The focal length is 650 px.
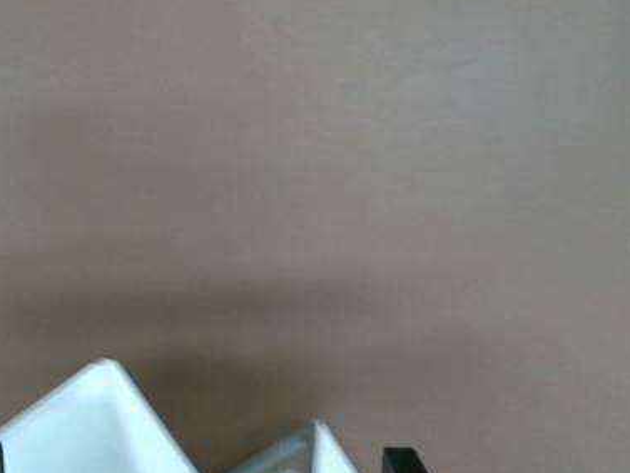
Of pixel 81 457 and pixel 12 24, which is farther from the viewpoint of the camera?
pixel 12 24

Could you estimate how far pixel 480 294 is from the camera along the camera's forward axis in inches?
19.65

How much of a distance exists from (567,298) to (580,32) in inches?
7.52

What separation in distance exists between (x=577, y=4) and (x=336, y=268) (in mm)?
255

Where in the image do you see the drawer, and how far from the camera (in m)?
(106, 460), 0.304 m

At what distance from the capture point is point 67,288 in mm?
511

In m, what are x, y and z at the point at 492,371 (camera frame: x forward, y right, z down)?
(0.504, 0.132, 0.102)

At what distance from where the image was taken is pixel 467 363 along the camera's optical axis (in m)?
0.504

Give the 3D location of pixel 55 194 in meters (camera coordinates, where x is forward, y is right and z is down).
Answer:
(0.503, -0.210, -0.034)

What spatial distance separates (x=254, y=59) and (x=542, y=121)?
21.5 centimetres

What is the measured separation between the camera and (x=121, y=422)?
298mm

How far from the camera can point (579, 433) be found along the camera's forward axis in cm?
50.6

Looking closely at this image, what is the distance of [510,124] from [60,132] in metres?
0.344

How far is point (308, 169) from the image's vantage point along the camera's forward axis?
495mm

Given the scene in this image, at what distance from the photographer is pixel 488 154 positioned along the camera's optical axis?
489 mm

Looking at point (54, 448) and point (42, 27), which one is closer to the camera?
point (54, 448)

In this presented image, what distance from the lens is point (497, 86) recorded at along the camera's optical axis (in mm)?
484
